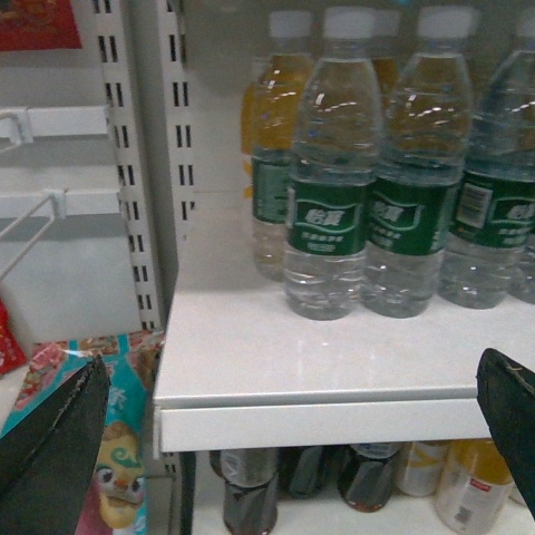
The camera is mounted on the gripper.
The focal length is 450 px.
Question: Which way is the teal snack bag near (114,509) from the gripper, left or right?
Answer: left

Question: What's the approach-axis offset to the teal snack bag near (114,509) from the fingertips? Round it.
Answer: roughly 19 centimeters

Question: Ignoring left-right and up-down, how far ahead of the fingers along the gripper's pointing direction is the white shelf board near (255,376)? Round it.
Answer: roughly 16 centimeters

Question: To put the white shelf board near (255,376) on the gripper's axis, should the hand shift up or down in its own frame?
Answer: down

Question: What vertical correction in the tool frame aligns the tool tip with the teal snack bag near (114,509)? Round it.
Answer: down 36 centimeters

